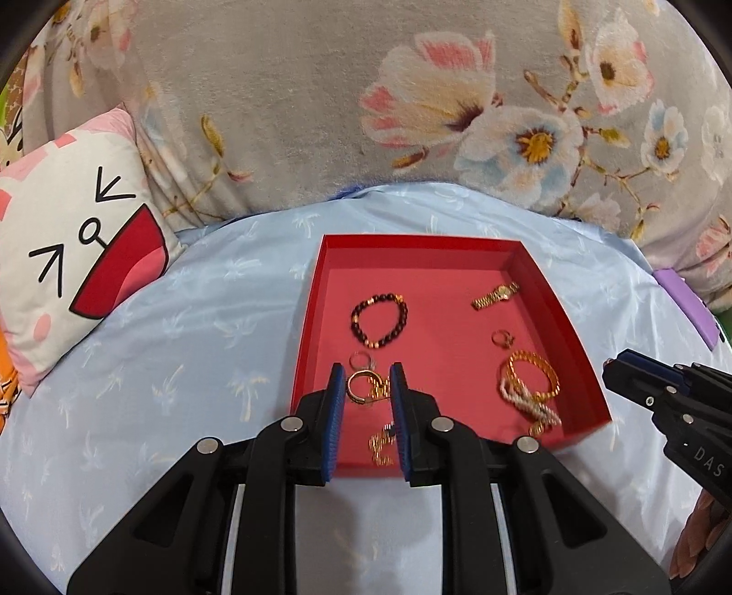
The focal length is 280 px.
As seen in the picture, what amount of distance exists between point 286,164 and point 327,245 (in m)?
0.163

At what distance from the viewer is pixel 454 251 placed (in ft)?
1.060

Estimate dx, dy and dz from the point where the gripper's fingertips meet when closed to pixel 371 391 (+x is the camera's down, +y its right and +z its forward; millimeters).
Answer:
(44, 5, 96)

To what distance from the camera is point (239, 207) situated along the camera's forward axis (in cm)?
41.7

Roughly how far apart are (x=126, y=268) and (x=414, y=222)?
40.9 centimetres

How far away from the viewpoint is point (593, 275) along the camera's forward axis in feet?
1.052

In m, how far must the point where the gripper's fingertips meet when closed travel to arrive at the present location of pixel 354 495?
0.109

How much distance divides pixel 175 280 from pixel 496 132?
0.479 meters

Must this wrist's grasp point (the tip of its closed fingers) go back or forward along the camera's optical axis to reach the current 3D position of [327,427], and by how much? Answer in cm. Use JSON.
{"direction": "back", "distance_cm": 5.1}

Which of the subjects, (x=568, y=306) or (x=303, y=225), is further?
(x=303, y=225)

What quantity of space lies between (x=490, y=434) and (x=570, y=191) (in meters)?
0.435

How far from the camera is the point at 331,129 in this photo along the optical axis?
33.3 cm

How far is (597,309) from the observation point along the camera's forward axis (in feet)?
0.970

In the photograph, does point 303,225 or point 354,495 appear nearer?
point 354,495

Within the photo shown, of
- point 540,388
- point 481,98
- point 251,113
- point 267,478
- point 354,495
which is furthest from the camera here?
point 251,113

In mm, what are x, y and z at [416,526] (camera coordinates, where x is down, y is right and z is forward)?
(156, 34, 142)

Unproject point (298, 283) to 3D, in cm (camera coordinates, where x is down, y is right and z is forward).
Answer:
(-1.6, -8.0, 32.5)

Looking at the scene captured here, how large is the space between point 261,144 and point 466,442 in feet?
1.363

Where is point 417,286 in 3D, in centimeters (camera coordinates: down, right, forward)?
(-1.2, 5.8, 31.9)

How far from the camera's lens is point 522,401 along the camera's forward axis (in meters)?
0.204

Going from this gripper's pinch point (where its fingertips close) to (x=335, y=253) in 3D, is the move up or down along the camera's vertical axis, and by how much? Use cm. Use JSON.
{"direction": "up", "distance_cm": 8.6}

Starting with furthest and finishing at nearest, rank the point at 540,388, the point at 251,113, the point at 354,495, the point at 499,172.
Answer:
the point at 499,172, the point at 251,113, the point at 540,388, the point at 354,495

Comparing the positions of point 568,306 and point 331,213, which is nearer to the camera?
point 568,306

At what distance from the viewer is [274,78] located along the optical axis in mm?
264

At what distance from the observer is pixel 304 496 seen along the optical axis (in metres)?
0.158

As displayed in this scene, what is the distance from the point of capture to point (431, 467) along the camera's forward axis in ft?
0.211

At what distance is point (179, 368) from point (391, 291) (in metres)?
0.244
